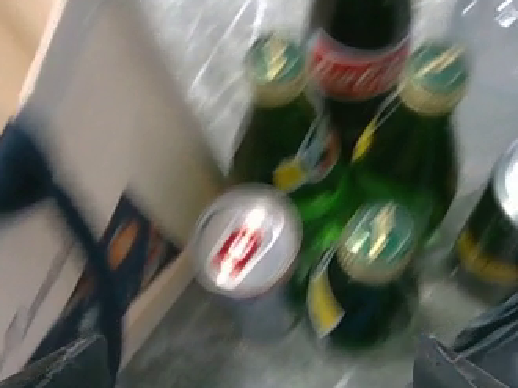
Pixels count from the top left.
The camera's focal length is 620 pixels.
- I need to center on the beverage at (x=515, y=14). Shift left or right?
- Right
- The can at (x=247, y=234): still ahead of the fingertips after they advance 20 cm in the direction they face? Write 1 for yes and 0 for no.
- 0
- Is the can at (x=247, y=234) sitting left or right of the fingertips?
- Left
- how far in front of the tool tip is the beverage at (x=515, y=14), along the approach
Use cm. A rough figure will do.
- 19 cm
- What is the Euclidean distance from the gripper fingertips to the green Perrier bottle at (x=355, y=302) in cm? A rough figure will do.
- 15 cm
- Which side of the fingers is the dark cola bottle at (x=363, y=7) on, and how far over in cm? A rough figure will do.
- 4 cm to the right
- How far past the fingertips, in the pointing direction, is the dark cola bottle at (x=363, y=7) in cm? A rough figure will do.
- 20 cm
